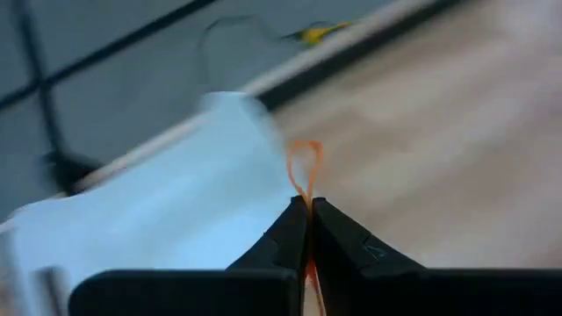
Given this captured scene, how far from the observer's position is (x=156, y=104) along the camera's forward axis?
1.30 m

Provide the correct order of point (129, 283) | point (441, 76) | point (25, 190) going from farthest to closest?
1. point (25, 190)
2. point (441, 76)
3. point (129, 283)

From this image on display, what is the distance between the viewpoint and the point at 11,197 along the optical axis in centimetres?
126.1

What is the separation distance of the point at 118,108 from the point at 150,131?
0.704ft

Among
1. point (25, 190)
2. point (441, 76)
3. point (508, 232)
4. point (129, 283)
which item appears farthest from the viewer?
point (25, 190)

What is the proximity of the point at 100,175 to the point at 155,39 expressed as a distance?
4.474 ft

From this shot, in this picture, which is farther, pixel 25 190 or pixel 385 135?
pixel 25 190

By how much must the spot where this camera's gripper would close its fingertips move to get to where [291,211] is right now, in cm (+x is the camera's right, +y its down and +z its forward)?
(-0.7, -0.2, -1.7)

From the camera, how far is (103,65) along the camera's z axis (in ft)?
4.60

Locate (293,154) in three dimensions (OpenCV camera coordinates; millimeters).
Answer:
(10, -7, 273)

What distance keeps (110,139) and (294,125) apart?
128.0 centimetres

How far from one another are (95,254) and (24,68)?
1764mm

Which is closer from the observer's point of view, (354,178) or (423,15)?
(354,178)

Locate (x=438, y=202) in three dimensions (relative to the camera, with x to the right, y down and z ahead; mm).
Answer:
(135, 36, 247)

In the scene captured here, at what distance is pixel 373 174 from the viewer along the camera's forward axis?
0.851 ft

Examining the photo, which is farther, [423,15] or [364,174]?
[423,15]

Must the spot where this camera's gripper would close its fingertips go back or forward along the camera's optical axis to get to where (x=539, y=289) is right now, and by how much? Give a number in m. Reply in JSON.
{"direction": "back", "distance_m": 0.074}

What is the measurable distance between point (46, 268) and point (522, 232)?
375 millimetres

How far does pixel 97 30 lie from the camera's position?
4.811 feet

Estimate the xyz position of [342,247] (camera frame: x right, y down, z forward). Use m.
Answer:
(0.014, 0.021, 0.068)

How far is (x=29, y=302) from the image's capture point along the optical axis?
0.19m

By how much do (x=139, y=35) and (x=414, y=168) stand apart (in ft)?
5.18

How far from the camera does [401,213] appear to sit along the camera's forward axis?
0.813 feet

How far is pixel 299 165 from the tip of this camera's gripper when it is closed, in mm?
161

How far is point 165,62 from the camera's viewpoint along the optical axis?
1.36m

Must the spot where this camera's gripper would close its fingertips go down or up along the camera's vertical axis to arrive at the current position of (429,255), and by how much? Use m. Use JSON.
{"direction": "down", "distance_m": 0.060}

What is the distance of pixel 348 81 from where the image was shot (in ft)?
0.94
